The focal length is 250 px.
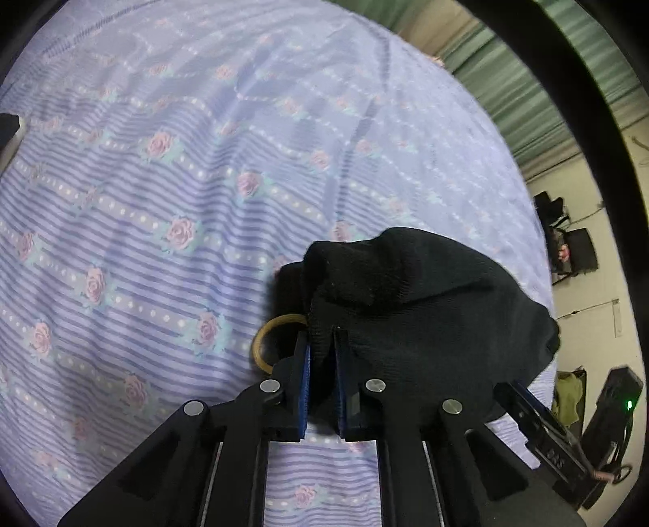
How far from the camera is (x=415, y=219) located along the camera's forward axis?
0.727 ft

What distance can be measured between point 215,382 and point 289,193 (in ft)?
0.424

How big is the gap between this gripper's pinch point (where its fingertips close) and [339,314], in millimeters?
17

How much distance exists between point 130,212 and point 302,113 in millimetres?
165

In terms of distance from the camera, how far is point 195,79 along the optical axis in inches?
5.94

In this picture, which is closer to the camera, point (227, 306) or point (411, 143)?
point (227, 306)

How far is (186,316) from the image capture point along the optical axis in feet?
0.397

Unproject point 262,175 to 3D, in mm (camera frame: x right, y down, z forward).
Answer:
(-40, -69, 160)

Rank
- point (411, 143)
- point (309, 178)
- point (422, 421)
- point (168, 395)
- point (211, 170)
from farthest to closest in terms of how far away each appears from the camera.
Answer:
1. point (411, 143)
2. point (309, 178)
3. point (211, 170)
4. point (168, 395)
5. point (422, 421)

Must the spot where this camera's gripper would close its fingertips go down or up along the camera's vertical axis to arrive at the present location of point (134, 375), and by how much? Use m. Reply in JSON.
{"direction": "down", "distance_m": 0.020}

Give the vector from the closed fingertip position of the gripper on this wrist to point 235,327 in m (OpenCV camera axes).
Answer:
(-0.047, -0.005, 0.001)

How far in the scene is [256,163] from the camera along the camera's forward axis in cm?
16.0

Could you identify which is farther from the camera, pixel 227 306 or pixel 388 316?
pixel 388 316

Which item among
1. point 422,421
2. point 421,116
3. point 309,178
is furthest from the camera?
point 421,116

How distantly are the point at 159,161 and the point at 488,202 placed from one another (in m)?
0.450

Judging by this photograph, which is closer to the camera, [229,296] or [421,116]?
[229,296]

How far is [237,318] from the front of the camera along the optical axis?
0.437ft

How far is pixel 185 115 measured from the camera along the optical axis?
14.2 centimetres

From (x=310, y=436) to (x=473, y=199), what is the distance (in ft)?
1.176

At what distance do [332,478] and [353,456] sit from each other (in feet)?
0.072

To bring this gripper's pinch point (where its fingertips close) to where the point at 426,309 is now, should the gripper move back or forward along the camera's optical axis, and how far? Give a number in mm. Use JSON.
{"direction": "forward", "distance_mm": 37}

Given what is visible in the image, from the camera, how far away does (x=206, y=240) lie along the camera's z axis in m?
0.135

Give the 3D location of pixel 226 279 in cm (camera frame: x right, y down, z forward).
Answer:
(-5.4, 0.2, 13.5)

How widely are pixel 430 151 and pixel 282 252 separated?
10.08 inches

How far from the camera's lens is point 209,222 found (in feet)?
0.452

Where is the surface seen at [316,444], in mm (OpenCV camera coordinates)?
(-3, 108, 132)

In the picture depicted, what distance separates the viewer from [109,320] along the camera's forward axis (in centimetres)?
9.9
